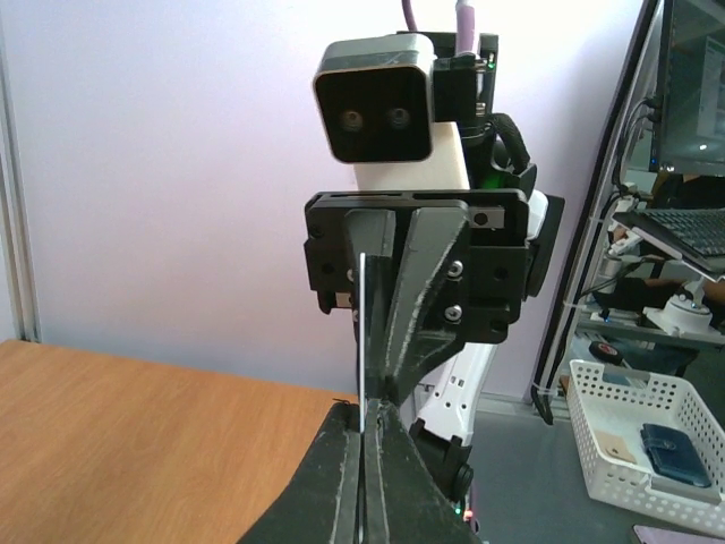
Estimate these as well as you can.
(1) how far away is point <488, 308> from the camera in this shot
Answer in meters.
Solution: approx. 0.200 m
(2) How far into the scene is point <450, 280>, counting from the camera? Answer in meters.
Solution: approx. 0.185 m
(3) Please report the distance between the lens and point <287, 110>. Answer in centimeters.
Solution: approx. 70.9 cm
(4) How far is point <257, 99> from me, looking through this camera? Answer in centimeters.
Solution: approx. 70.6 cm
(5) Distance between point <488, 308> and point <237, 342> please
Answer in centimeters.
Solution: approx. 72.7 cm
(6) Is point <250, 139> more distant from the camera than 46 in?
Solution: no
